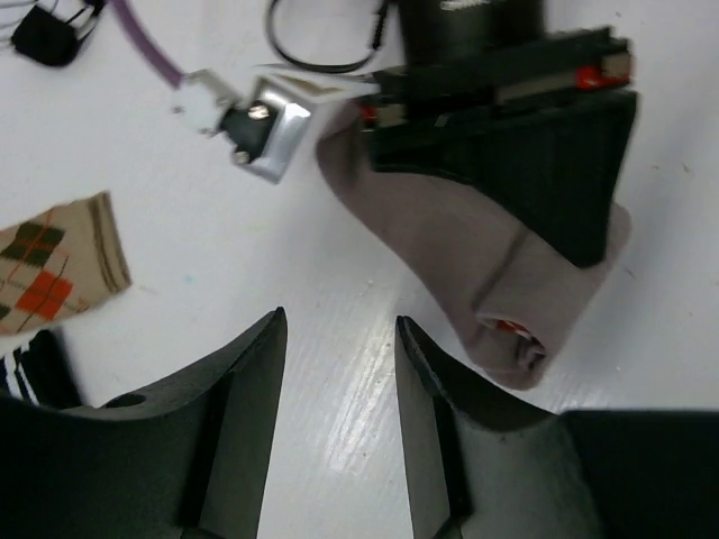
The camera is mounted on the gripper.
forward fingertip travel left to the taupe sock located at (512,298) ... 4.3 centimetres.
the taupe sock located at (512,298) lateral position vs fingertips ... Right 7.9 centimetres.
